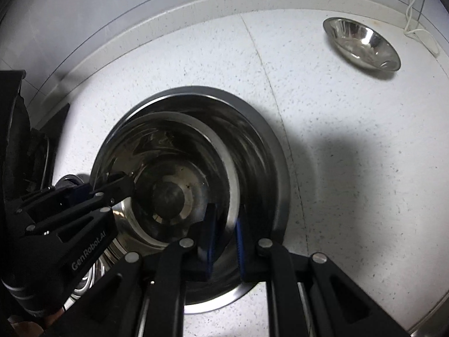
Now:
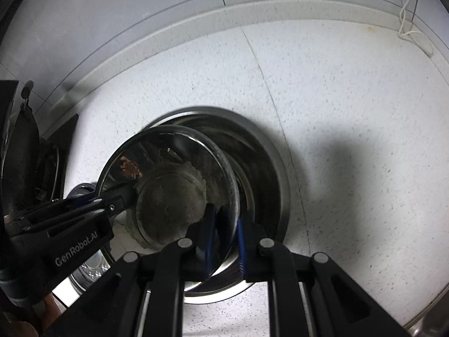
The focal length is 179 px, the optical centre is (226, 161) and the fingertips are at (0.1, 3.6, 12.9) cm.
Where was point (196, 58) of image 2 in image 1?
[190, 44]
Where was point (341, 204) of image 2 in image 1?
[345, 206]
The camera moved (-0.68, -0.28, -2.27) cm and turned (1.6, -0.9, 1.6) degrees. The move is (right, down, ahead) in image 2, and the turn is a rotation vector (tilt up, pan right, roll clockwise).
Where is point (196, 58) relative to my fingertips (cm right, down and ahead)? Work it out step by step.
Match in image 1: (190, 44)
Lens distortion: too large to triangulate
Depth ≈ 26.6 cm
Right of the camera ≈ -5.2 cm
Down from the camera ≈ -17.7 cm
Offset = (right, down, depth) − fingertips = (-5.2, -17.7, 26.6) − (0.1, 3.6, 12.9) = (-5.3, -21.3, 13.7) cm
Would the fingertips close on that exact spot? no
